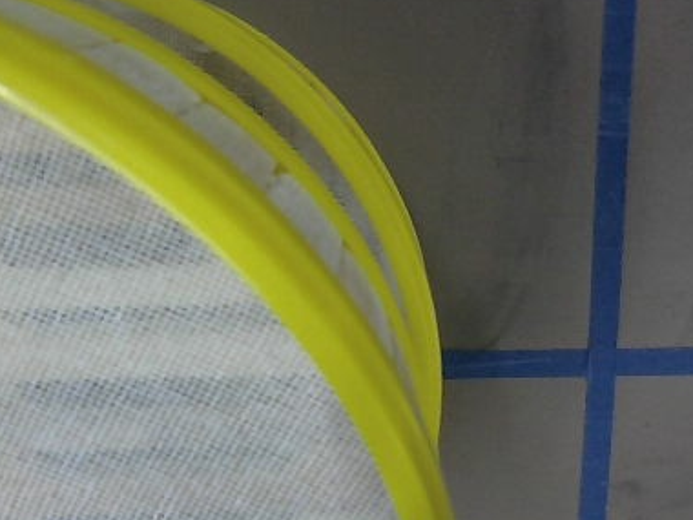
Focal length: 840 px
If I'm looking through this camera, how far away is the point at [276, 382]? 15.0 centimeters.
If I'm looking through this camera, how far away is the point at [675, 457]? 28.3 centimeters.
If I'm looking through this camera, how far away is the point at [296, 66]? 23.7 centimeters.
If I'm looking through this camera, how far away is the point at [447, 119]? 25.8 centimeters.
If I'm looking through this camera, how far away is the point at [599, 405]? 27.9 centimeters.
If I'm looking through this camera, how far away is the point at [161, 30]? 17.8 centimeters.
